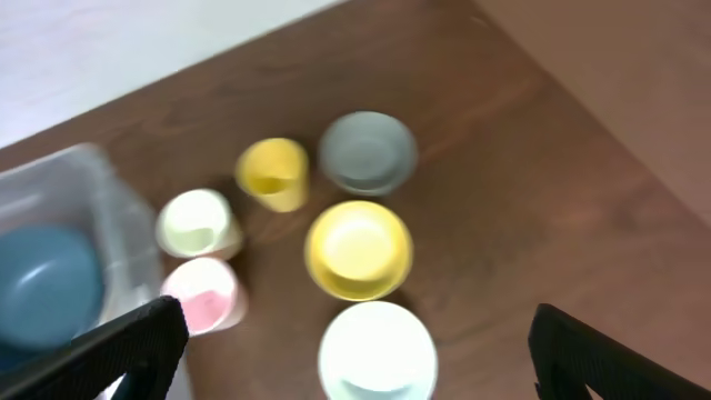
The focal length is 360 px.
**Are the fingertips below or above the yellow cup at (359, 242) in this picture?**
In the picture, the fingertips are below the yellow cup at (359, 242).

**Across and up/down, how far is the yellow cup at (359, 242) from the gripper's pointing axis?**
It's 0.7 cm to the right and 17.5 cm down.

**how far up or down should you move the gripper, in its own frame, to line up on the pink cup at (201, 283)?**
The gripper's vertical error to the pink cup at (201, 283), expressed in its own frame, is 19.3 cm down.

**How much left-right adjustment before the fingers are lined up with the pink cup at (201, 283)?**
17.7 cm to the left.

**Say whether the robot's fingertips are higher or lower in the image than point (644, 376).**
In the image, the robot's fingertips appear higher than point (644, 376).

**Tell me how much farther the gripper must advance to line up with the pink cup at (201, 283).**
The pink cup at (201, 283): 26.6 cm.

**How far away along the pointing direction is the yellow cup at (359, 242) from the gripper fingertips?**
Close to 33.0 cm.

